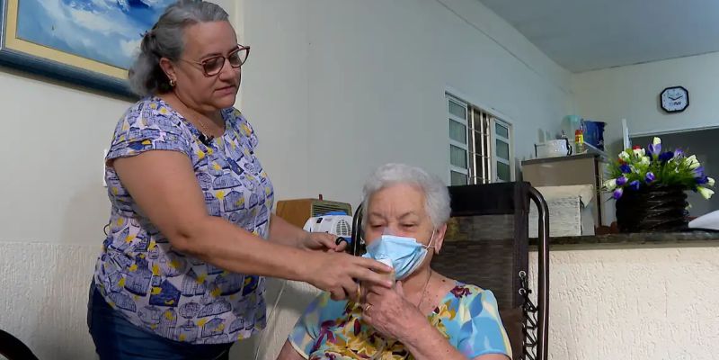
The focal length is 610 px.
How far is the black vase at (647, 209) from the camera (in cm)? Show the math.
Endpoints: (615, 208), (688, 204)
Real size ≈ 19.6 cm
Apparent size = √((688 − 615)² + (208 − 204)²) = 73 px
Distance from the camera = focal length × real size ÷ apparent size = 610 × 19.6 ÷ 73 = 163.8 cm
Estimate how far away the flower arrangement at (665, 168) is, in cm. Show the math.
Endpoints: (602, 185), (715, 183)
Real size ≈ 30.5 cm
Apparent size = √((715 − 602)² + (185 − 183)²) = 113 px
Distance from the camera = focal length × real size ÷ apparent size = 610 × 30.5 ÷ 113 = 164.6 cm
